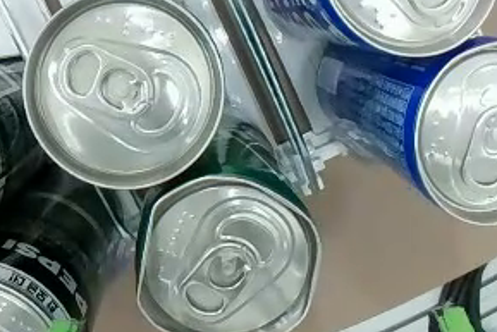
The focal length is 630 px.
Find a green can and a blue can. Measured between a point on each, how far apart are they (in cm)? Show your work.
Green can: at (226, 239), depth ≈ 16.1 cm
Blue can: at (470, 122), depth ≈ 15.3 cm
Offset across the image ≈ 7.2 cm
Depth offset = 16.1 − 15.3 = 0.8 cm
Distance = √(offset across the image² + depth offset²) = √(7.2² + 0.8²) = 7.2 cm
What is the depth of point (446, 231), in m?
0.31
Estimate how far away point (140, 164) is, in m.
0.16
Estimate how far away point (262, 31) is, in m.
0.28
